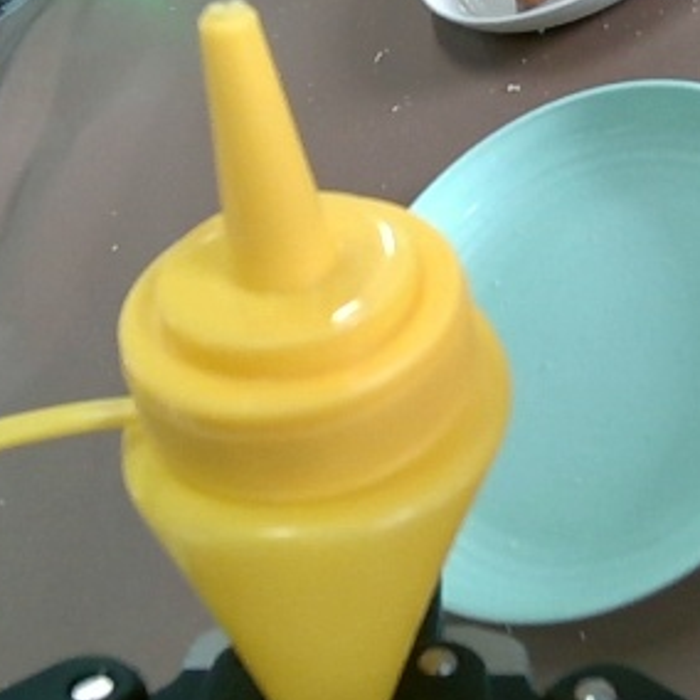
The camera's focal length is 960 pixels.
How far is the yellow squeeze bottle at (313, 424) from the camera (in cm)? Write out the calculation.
Physical size ~ 3.7 cm
Endpoints: (126, 375), (483, 470)
Size in the image = sqrt((483 - 126)**2 + (470 - 375)**2) = 369 px
Depth = focal length * physical size / size in the image = 960 * 3.7 / 369 = 9.6 cm
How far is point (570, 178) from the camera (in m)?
0.375
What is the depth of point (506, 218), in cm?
38.5
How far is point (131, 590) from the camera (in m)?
0.418
